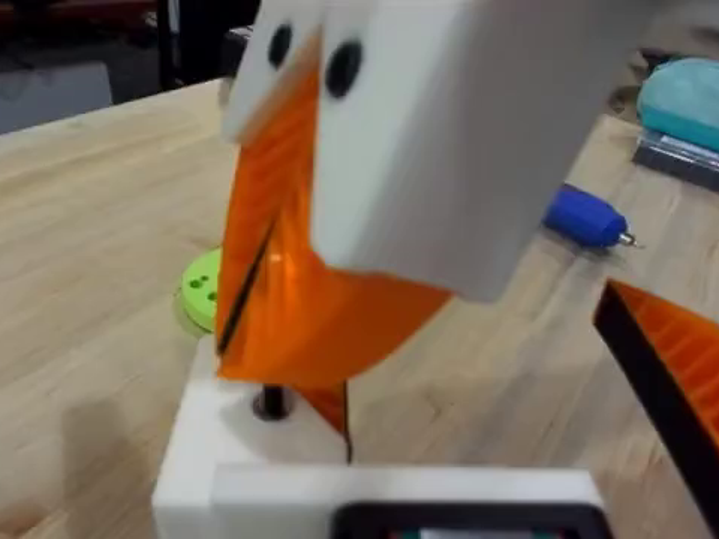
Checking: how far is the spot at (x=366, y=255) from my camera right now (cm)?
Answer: I'd estimate 9.3 cm.
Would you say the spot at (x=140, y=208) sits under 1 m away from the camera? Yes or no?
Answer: Yes
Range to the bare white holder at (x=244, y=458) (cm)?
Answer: Roughly 10.4 cm from the viewpoint.
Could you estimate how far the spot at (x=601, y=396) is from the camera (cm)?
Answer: Looks like 39.2 cm.
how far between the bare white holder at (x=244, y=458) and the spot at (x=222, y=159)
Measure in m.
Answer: Looks like 0.520 m.
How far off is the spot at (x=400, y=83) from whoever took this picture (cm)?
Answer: The depth is 8.8 cm.
